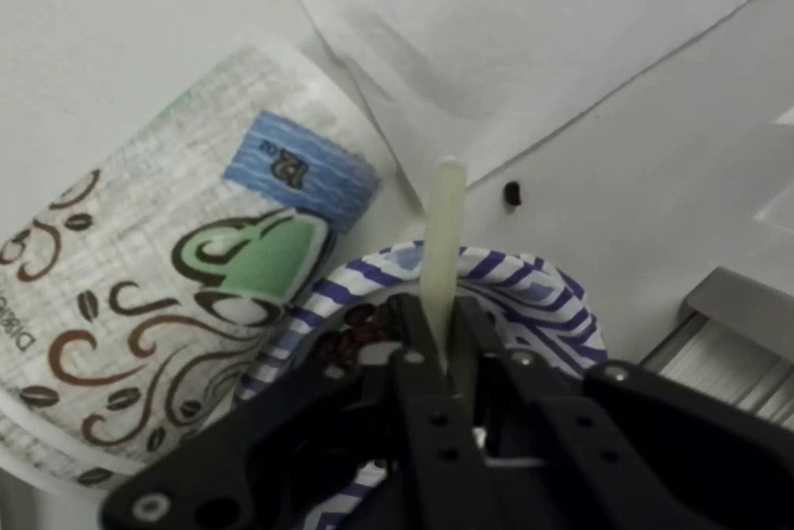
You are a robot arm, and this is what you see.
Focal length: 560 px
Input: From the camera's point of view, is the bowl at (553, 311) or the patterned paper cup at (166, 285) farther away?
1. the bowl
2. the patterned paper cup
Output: 1. the bowl
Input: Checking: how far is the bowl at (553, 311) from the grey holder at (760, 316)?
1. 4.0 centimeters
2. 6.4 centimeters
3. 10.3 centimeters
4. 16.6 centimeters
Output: 3. 10.3 centimeters
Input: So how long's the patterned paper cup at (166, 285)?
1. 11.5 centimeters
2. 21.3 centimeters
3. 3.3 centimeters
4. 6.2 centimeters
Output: 1. 11.5 centimeters
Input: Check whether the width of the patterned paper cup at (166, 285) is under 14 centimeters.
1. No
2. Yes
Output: 2. Yes
